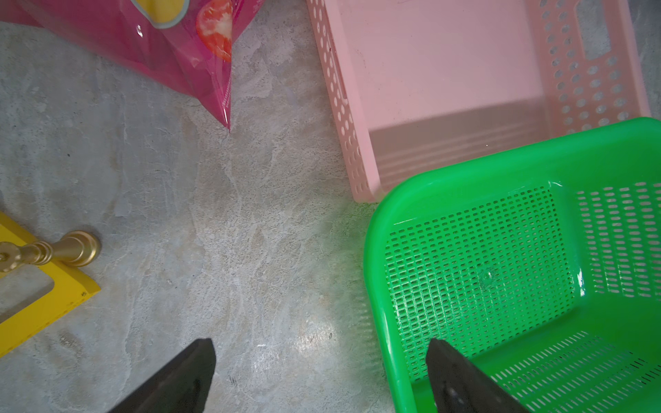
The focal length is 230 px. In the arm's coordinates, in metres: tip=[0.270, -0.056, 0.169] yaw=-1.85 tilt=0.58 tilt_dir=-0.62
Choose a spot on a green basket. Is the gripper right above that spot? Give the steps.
Green basket: at (513, 248)
Going straight down, the gripper lands at: (292, 274)
Offset right in the image: about 0.283 m
Offset up in the image: about 0.021 m
Image right, in the arm's axes = (cos(yaw), sin(yaw)) = (cos(-1.85), sin(-1.85)) = (-0.276, -0.961)
Image up, in the arm's axes = (-sin(yaw), cos(yaw)) = (0.961, -0.276)
Move = offset right * image right + offset up * image up = 0.283 * (-0.276, -0.961) + 0.021 * (0.961, -0.276) = (-0.058, -0.278) m
Goal = tip + move = (0.270, -0.056) + (-0.058, -0.278) = (0.212, -0.334) m
Distance to move = sqrt((-0.058)^2 + (-0.278)^2) = 0.284 m
Lined up (within 0.02 m)? 0.284 >= 0.02, so no
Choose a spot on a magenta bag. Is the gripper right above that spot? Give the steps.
Magenta bag: at (170, 39)
Going straight down, the gripper lands at: (292, 274)
Offset right in the image: about -0.087 m
Offset up in the image: about 0.161 m
Image right, in the arm's axes = (cos(yaw), sin(yaw)) = (cos(-1.85), sin(-1.85)) = (-0.276, -0.961)
Image up, in the arm's axes = (-sin(yaw), cos(yaw)) = (0.961, -0.276)
Move = offset right * image right + offset up * image up = -0.087 * (-0.276, -0.961) + 0.161 * (0.961, -0.276) = (0.179, 0.039) m
Goal = tip + move = (0.270, -0.056) + (0.179, 0.039) = (0.449, -0.017) m
Distance to move = sqrt(0.179^2 + 0.039^2) = 0.183 m
Lined up (within 0.02 m)? 0.183 >= 0.02, so no
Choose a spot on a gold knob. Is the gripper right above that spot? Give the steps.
Gold knob: at (76, 250)
Going straight down, the gripper lands at: (292, 274)
Offset right in the image: about -0.183 m
Offset up in the image: about 0.030 m
Image right, in the arm's axes = (cos(yaw), sin(yaw)) = (cos(-1.85), sin(-1.85)) = (-0.276, -0.961)
Image up, in the arm's axes = (-sin(yaw), cos(yaw)) = (0.961, -0.276)
Move = offset right * image right + offset up * image up = -0.183 * (-0.276, -0.961) + 0.030 * (0.961, -0.276) = (0.079, 0.168) m
Goal = tip + move = (0.270, -0.056) + (0.079, 0.168) = (0.349, 0.112) m
Distance to move = sqrt(0.079^2 + 0.168^2) = 0.186 m
Lined up (within 0.02 m)? 0.186 >= 0.02, so no
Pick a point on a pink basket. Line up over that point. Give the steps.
Pink basket: at (455, 81)
Going straight down, the gripper lands at: (292, 274)
Offset right in the image: about 0.207 m
Offset up in the image: about 0.222 m
Image right, in the arm's axes = (cos(yaw), sin(yaw)) = (cos(-1.85), sin(-1.85)) = (-0.276, -0.961)
Image up, in the arm's axes = (-sin(yaw), cos(yaw)) = (0.961, -0.276)
Move = offset right * image right + offset up * image up = 0.207 * (-0.276, -0.961) + 0.222 * (0.961, -0.276) = (0.156, -0.260) m
Goal = tip + move = (0.270, -0.056) + (0.156, -0.260) = (0.426, -0.316) m
Distance to move = sqrt(0.156^2 + (-0.260)^2) = 0.303 m
Lined up to begin with (within 0.02 m)? 0.303 >= 0.02, so no
